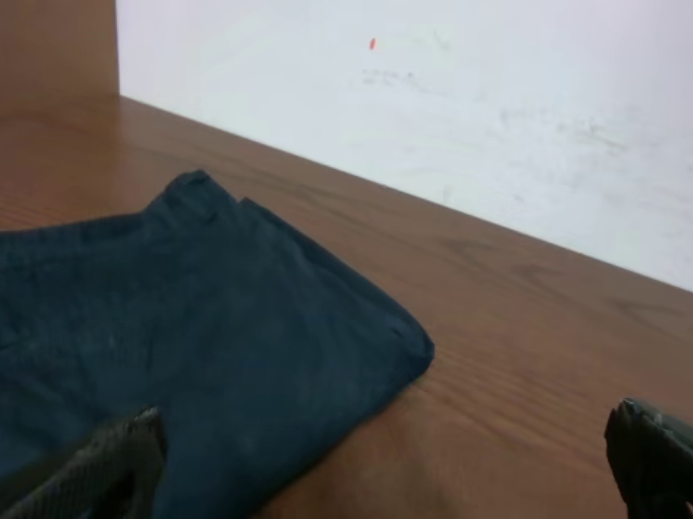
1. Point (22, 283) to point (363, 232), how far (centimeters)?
Around 30.2 centimeters, point to point.
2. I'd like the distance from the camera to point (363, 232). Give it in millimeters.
Roughly 511 millimeters.
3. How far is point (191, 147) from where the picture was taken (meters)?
Estimated at 0.602 meters.
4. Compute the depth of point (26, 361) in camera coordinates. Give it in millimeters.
Point (26, 361) sits about 268 millimeters away.
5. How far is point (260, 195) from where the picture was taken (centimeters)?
Somewhere near 53.6 centimeters.
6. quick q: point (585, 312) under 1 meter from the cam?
yes
